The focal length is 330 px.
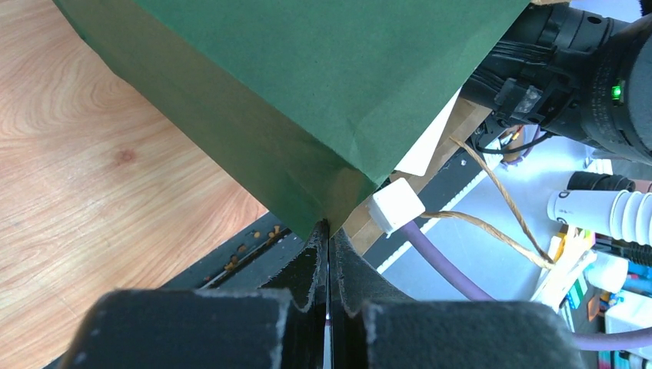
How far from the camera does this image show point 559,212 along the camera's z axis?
64.9 cm

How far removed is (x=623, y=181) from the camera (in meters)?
0.629

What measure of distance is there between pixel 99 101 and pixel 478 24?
0.285m

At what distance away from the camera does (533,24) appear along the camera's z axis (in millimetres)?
153

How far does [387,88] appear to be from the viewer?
0.342 feet

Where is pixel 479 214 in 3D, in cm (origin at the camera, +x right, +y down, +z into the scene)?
(24.4, 4.5, 54.9)

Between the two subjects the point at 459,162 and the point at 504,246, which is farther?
the point at 504,246

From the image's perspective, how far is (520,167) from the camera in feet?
1.964

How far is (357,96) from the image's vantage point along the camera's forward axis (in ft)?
0.337

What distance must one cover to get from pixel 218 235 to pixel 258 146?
0.225 metres

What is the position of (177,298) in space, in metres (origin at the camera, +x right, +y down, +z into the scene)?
(-0.016, 0.011, 0.033)

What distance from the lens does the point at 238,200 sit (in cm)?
33.8

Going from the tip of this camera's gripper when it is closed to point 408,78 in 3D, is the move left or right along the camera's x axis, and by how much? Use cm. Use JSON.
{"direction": "right", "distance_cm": 2.6}

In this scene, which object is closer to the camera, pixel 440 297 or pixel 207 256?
pixel 207 256

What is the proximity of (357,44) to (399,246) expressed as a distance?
1.256 ft

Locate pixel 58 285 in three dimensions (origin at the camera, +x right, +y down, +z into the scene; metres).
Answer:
(-0.223, 0.079, 0.267)

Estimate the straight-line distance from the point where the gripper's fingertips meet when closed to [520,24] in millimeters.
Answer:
130

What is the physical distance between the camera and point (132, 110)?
0.280m

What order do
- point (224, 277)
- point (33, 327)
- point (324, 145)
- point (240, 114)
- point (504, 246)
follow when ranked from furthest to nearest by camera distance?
1. point (504, 246)
2. point (224, 277)
3. point (33, 327)
4. point (240, 114)
5. point (324, 145)

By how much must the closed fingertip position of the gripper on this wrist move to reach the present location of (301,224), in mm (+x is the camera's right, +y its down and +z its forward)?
(-14, 1, 20)

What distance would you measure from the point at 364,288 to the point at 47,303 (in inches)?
12.22

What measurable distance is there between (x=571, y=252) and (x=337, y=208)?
764 mm

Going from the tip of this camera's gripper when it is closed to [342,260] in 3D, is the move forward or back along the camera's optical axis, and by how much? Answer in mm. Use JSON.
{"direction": "back", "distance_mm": 52}

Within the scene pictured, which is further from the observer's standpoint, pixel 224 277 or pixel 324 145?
pixel 224 277

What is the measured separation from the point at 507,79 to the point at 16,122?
0.329 meters

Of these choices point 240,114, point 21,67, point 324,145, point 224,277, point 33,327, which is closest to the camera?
point 324,145

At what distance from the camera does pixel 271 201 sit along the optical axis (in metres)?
0.178
